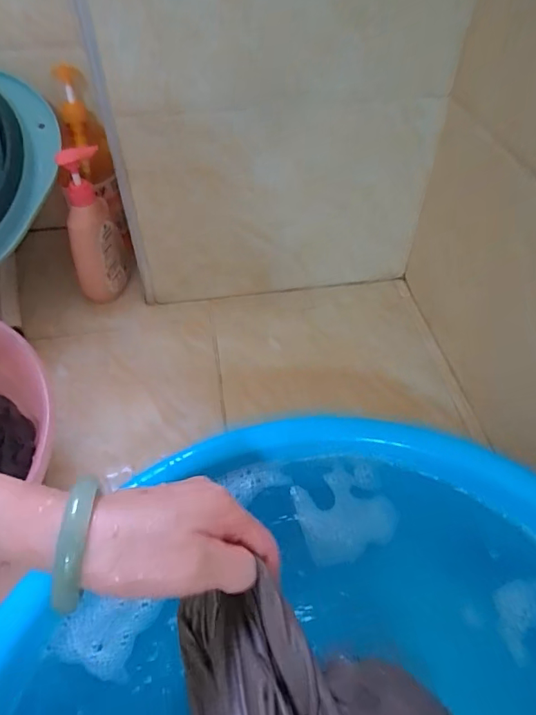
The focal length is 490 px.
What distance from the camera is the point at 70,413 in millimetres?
634

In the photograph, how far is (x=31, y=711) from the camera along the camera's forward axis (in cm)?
31.5

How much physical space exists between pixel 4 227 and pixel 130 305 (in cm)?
21.5

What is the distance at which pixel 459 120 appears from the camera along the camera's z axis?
0.576 metres

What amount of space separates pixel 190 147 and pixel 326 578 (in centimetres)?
50.1

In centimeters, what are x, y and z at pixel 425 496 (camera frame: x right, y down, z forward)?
(12.7, 11.3, 39.7)

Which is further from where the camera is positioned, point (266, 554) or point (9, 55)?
point (9, 55)

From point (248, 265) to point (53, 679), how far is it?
1.802 feet

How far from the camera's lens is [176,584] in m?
0.238

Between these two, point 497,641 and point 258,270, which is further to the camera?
point 258,270

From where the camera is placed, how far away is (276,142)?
61.5 centimetres

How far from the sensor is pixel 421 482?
1.321 ft

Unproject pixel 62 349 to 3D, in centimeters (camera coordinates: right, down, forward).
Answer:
(-29.6, -1.2, 70.7)

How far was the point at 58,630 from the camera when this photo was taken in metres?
0.344

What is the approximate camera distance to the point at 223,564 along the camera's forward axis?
9.79 inches

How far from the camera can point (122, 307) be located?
765mm

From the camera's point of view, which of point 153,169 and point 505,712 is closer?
point 505,712

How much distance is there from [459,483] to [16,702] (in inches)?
13.80

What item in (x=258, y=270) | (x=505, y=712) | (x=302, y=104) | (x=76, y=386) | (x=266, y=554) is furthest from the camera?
(x=258, y=270)

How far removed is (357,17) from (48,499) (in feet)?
1.799

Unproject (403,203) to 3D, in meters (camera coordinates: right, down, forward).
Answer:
(0.188, -0.213, 0.682)

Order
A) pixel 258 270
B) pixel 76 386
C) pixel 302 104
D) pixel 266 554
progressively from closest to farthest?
pixel 266 554 → pixel 302 104 → pixel 76 386 → pixel 258 270

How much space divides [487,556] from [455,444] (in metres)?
0.088
